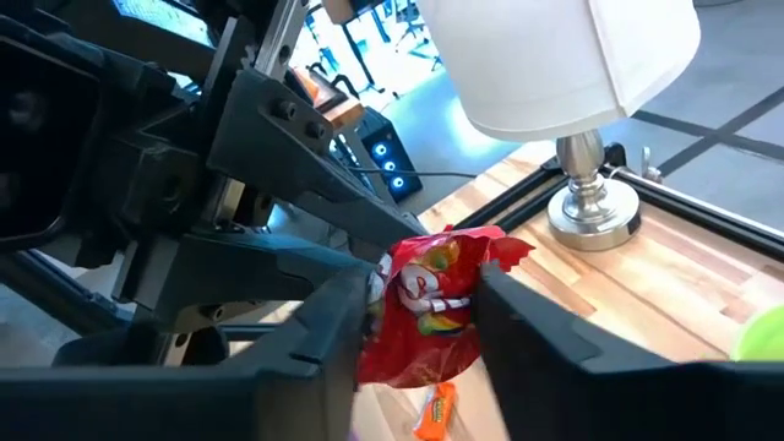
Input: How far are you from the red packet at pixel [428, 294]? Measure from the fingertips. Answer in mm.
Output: The gap is 10 mm.
